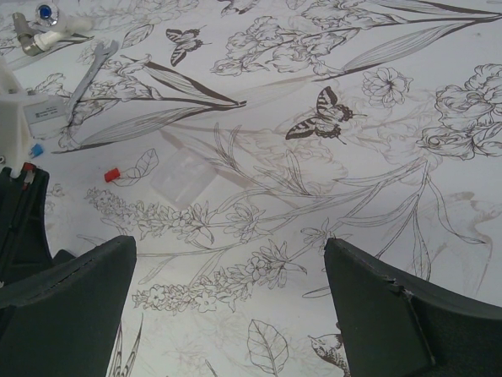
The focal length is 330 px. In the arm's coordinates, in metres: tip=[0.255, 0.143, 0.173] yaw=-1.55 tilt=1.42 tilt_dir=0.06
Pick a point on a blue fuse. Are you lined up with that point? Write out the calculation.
Blue fuse: at (38, 151)
Where the gripper would land if lowered vertically: (271, 320)
Error right in the picture ≈ -0.312 m
Error up in the picture ≈ 0.237 m
Picture right, in the arm's axes = (cos(yaw), sin(yaw)) = (cos(-1.55), sin(-1.55)) = (0.021, -1.000)
Picture up, in the arm's axes = (-sin(yaw), cos(yaw)) = (1.000, 0.021)
Move = error right × picture right + error up × picture up = -0.312 × (0.021, -1.000) + 0.237 × (1.000, 0.021) = (0.230, 0.317) m
Goal = tip + move = (0.255, 0.143) + (0.230, 0.317) = (0.485, 0.460) m
Length of the move = √(0.230² + 0.317²) = 0.392 m
Lined up (within 0.02 m)? 0.392 ≥ 0.02, so no
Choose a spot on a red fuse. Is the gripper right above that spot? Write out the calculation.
Red fuse: at (110, 175)
Where the gripper would land if lowered vertically: (271, 320)
Error right in the picture ≈ -0.187 m
Error up in the picture ≈ 0.178 m
Picture right, in the arm's axes = (cos(yaw), sin(yaw)) = (cos(-1.55), sin(-1.55)) = (0.021, -1.000)
Picture up, in the arm's axes = (-sin(yaw), cos(yaw)) = (1.000, 0.021)
Move = error right × picture right + error up × picture up = -0.187 × (0.021, -1.000) + 0.178 × (1.000, 0.021) = (0.174, 0.191) m
Goal = tip + move = (0.255, 0.143) + (0.174, 0.191) = (0.429, 0.334) m
Length of the move = √(0.174² + 0.191²) = 0.258 m
Lined up (within 0.02 m)? 0.258 ≥ 0.02, so no
